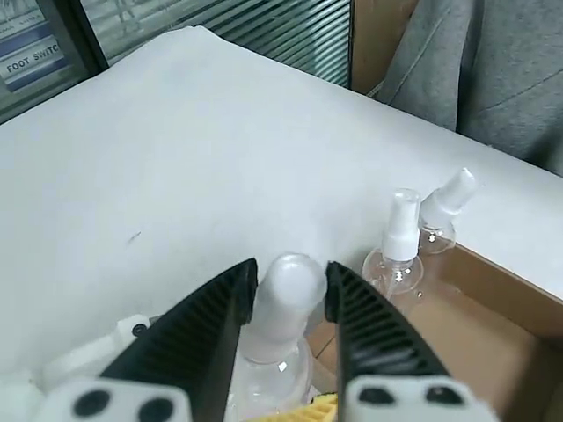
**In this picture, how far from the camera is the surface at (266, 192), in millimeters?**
About 429mm.

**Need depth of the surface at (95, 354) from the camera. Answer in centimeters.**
About 33.3cm.

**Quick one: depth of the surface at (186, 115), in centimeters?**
About 51.9cm.

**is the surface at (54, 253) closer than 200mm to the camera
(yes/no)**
No.

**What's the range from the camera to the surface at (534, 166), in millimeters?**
About 427mm.

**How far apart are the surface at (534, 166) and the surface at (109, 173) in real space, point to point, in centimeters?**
About 47.3cm.

